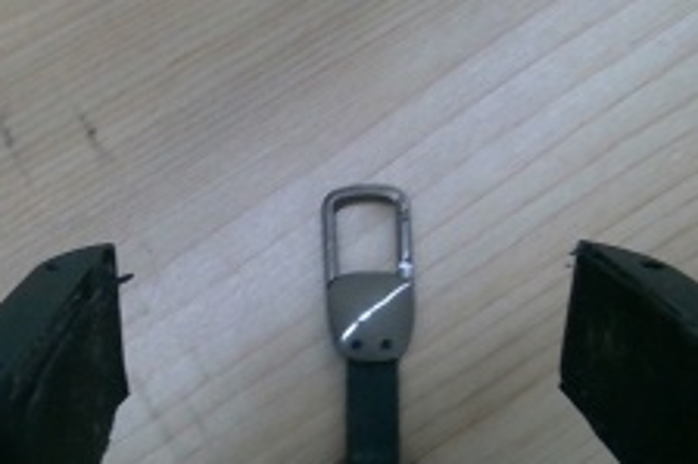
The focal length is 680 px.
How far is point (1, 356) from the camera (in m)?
0.071
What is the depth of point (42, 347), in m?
0.075
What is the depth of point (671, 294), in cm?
8.2
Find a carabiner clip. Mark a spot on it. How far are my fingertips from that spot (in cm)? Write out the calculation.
Where the fingertips would meet: at (329, 294), depth ≈ 11.4 cm
Carabiner clip: at (369, 297), depth ≈ 16.1 cm
Ahead = object depth − fingertip depth = 16.1 − 11.4 = 4.7 cm
Right of the fingertips ≈ 1.4 cm
Down from the fingertips ≈ 0.4 cm
Straight-line distance = √(ahead² + right² + down²) = √(4.7² + 1.4² + 0.4²) = 4.9 cm
